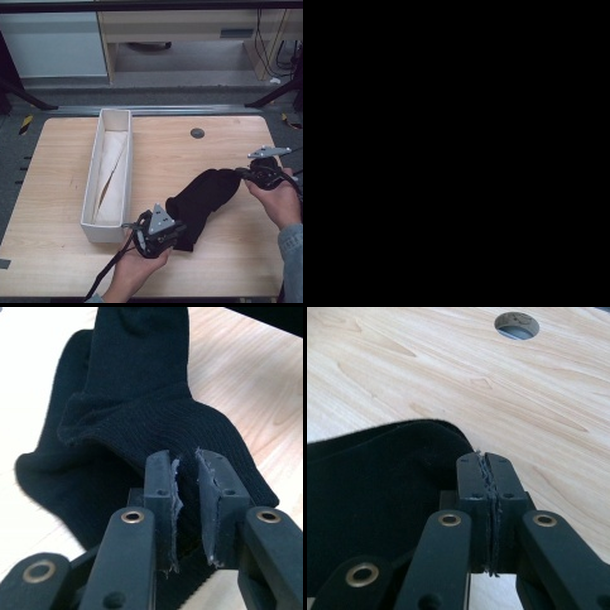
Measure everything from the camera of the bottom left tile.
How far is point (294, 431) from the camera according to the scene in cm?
24.3

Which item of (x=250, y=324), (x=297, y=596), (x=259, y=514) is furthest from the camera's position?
(x=250, y=324)

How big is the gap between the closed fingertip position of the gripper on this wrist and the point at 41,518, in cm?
11.3

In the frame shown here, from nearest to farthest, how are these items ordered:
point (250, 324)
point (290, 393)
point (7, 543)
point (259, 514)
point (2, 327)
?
point (259, 514), point (7, 543), point (290, 393), point (2, 327), point (250, 324)

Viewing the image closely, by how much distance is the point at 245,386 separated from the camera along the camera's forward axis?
0.282 meters

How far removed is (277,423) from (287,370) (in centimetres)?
9.4

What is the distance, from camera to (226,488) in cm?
7.8

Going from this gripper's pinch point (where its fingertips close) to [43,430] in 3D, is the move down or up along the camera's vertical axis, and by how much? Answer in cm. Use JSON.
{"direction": "up", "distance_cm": 3.0}

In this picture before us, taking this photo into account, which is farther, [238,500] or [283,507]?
[283,507]

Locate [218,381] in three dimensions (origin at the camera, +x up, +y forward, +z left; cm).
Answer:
(8.1, 28.5, -7.1)

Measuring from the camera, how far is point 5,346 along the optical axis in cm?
30.6

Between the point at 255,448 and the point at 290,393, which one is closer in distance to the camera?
the point at 255,448

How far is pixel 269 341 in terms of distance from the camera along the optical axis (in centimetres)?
34.1

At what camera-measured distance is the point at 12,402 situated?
250mm

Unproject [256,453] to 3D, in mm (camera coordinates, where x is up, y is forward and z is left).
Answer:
(4, 225, -87)

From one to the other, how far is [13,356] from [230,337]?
10.06 inches

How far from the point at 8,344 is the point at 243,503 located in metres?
0.332

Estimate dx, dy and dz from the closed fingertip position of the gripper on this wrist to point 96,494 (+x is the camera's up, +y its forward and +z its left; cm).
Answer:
(-1.7, 7.2, 4.9)

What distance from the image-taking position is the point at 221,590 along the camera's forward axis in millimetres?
158

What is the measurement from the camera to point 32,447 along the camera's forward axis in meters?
0.218

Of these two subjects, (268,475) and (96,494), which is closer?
(96,494)

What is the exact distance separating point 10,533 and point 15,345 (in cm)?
22.8

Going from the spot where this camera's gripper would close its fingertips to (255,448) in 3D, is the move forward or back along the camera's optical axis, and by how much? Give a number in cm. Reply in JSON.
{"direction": "forward", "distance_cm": 11.5}

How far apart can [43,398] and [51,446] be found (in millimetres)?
73

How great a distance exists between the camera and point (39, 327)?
0.335 m

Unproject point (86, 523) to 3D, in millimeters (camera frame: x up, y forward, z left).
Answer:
(-41, 175, 41)

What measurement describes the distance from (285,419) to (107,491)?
179 mm
